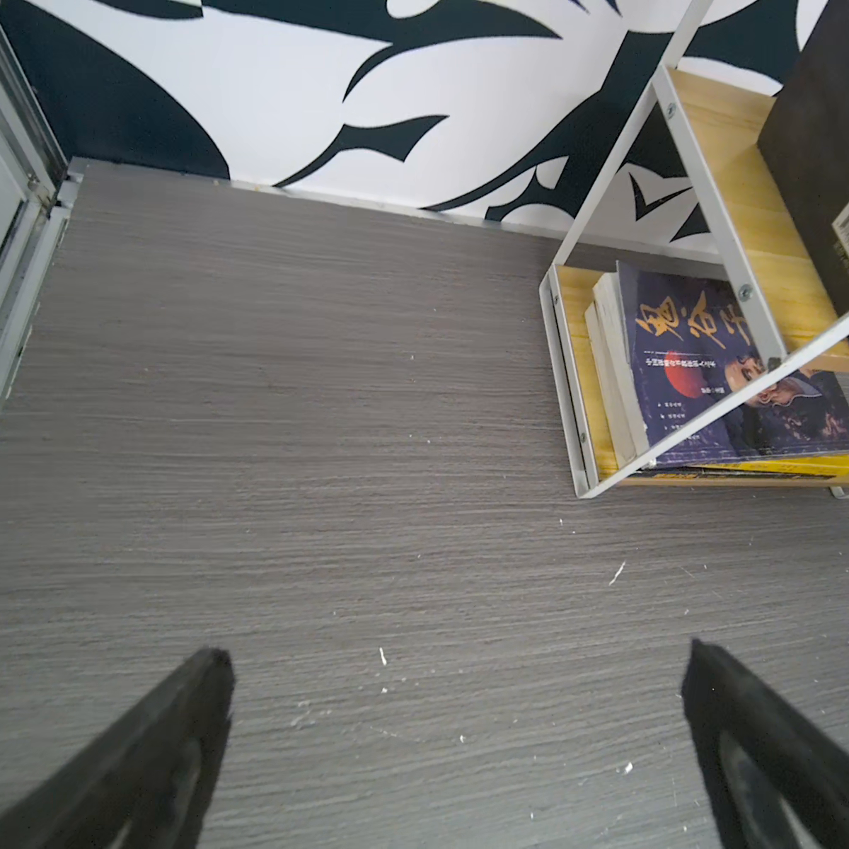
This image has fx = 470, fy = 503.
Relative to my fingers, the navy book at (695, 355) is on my right.
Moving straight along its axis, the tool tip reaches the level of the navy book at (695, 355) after 11 in.
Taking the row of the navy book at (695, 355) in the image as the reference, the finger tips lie below it.
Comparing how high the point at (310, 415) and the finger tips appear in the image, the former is higher.
